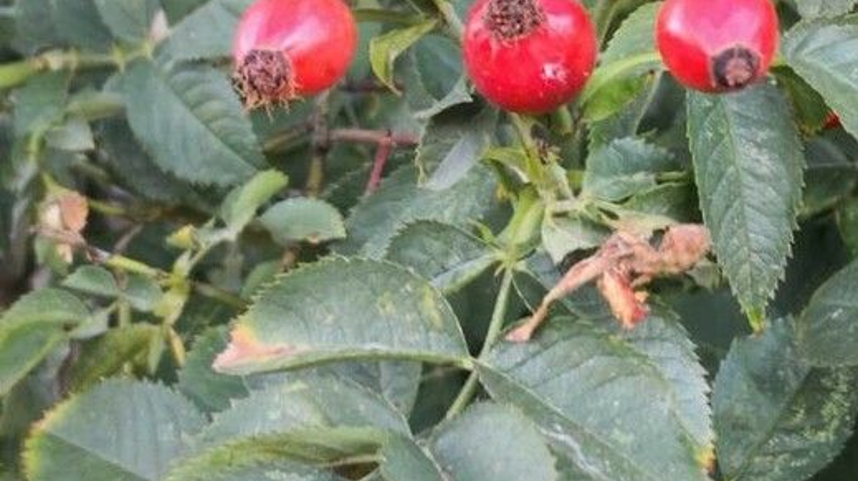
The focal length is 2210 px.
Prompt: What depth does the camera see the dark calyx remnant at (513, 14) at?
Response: 25 cm.

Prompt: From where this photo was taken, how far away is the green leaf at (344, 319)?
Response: 26 cm.

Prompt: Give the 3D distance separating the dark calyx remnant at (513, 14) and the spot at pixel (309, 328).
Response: 4 cm.

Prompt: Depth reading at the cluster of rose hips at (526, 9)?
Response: 25 cm.

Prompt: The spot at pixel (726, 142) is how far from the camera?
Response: 28 cm.

